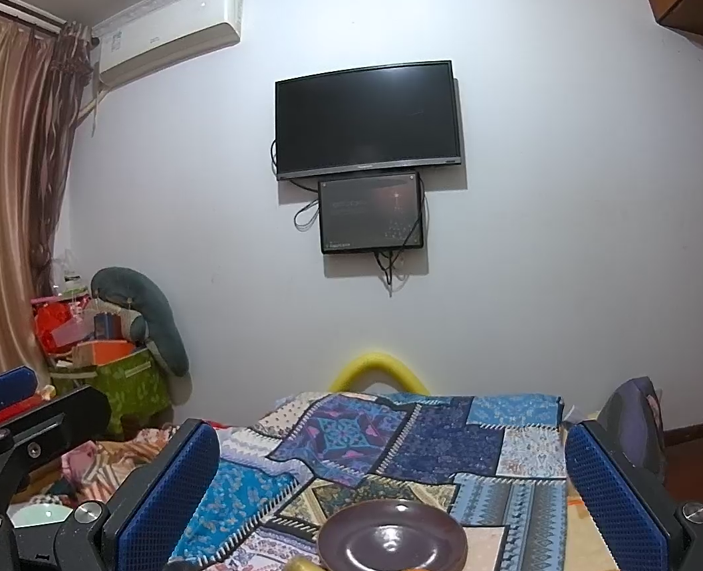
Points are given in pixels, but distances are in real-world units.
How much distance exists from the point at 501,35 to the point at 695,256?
1.28 m

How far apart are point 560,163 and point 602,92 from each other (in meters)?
0.41

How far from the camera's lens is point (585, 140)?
140.8 centimetres

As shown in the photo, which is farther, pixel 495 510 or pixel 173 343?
pixel 173 343

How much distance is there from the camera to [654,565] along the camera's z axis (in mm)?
52

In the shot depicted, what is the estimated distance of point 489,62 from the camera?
1463 mm

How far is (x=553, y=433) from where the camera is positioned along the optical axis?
681mm

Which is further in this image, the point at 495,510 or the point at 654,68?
the point at 654,68

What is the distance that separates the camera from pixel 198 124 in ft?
5.71

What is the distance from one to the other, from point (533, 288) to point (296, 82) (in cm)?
127.7

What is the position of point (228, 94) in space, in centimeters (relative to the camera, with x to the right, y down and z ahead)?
(-58.1, -88.4, 170.2)

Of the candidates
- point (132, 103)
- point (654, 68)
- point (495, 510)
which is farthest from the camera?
point (132, 103)

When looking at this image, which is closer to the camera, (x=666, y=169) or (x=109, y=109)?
(x=666, y=169)

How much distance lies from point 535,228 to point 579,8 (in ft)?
3.64

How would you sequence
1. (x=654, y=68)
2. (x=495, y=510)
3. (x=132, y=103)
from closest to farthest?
(x=495, y=510) → (x=654, y=68) → (x=132, y=103)

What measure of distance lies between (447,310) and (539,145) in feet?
2.52

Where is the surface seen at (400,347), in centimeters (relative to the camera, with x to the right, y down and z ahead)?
(19.6, 25.0, 163.4)

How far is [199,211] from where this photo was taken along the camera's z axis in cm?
176.6

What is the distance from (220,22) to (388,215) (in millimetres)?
1210

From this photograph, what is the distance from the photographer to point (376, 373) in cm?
163.8

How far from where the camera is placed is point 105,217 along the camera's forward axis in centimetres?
188.6

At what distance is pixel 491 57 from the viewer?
1458mm

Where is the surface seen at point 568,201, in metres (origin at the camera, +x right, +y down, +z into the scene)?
(0.851, -0.345, 1.447)
